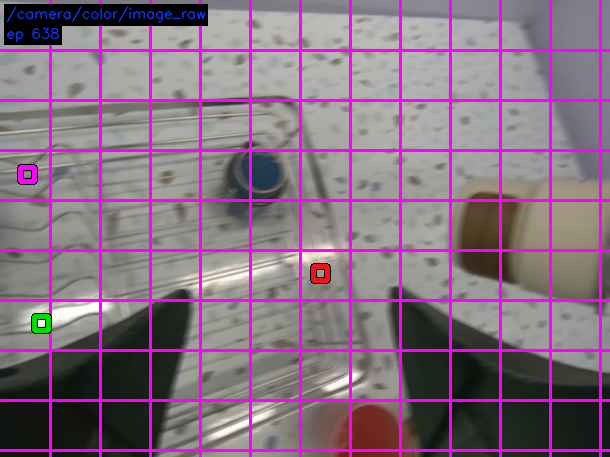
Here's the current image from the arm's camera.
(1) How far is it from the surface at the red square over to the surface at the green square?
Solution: 12.1 in
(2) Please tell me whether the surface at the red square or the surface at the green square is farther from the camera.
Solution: the surface at the red square
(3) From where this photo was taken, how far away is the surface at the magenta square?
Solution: 15.4 in
